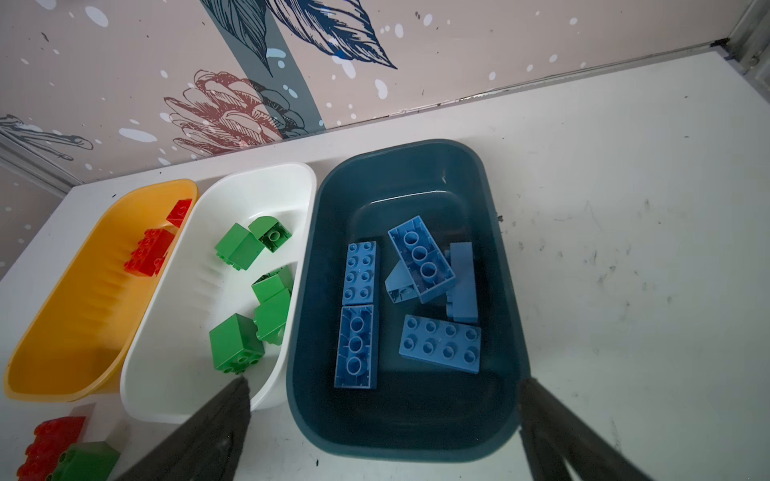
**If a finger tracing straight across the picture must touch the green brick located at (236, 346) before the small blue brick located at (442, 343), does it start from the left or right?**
Left.

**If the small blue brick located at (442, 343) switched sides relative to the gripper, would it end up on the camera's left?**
Yes.

